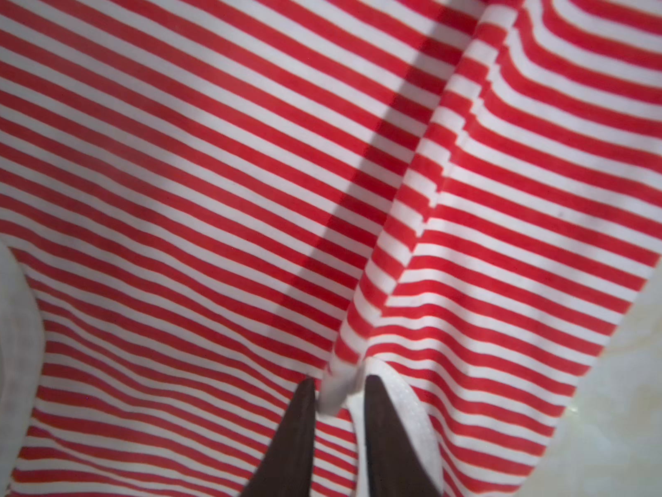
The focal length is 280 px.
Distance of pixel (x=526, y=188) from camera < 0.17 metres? Yes
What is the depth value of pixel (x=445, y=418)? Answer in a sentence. In camera coordinates, pixel (x=445, y=418) has a depth of 0.128 metres.
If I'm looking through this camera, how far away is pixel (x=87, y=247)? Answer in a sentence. The z-distance from the camera to pixel (x=87, y=247) is 0.120 metres.
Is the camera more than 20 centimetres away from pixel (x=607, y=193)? No
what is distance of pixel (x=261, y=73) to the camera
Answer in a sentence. From the lens, pixel (x=261, y=73) is about 0.096 metres away.
